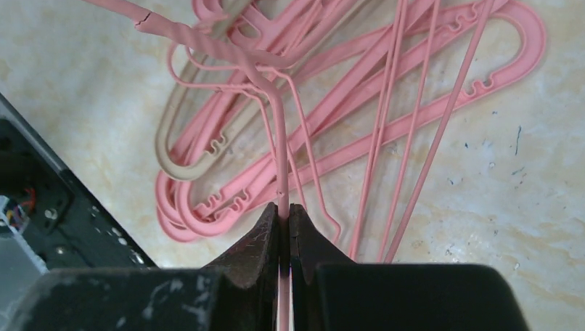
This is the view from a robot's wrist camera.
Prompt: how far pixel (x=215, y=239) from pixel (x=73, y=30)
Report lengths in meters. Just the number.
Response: 0.367

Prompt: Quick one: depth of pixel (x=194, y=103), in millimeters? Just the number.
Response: 367

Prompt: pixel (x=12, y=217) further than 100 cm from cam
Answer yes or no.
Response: no

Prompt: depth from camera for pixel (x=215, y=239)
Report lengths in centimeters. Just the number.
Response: 34.8

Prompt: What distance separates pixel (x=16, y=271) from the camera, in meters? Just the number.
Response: 0.446

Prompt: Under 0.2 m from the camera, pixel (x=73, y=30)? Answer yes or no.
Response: no

